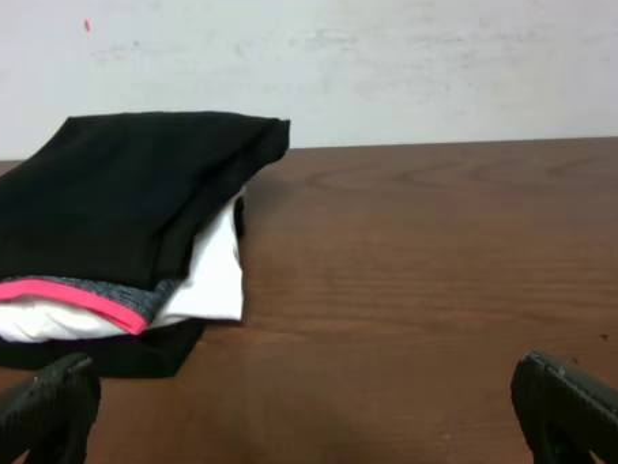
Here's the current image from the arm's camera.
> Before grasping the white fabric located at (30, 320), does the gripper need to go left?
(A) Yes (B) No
(A)
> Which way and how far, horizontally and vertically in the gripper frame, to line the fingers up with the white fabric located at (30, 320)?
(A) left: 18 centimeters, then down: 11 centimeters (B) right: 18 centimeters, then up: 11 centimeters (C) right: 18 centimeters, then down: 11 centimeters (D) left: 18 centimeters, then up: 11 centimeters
(A)
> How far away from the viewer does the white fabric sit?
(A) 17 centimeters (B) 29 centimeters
(B)
